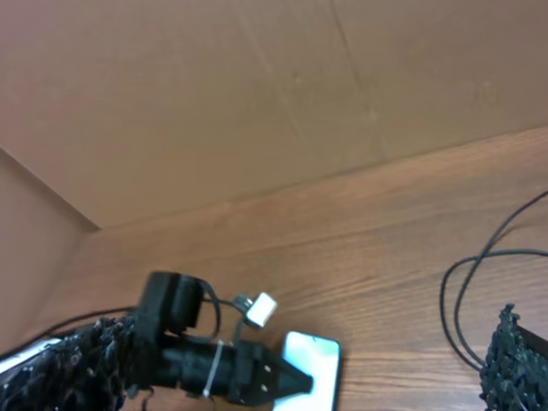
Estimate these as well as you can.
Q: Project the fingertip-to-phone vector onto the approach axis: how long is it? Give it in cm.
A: 30.0 cm
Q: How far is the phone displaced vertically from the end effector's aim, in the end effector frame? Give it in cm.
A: 31.9 cm down
